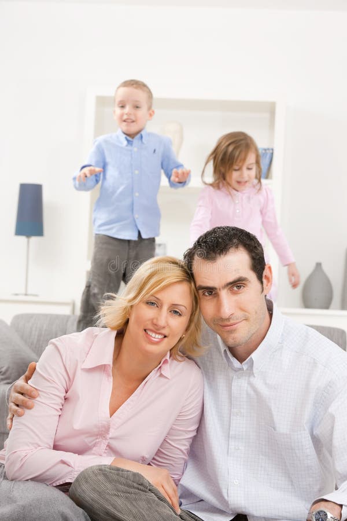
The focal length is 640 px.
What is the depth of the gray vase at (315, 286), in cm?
418.0
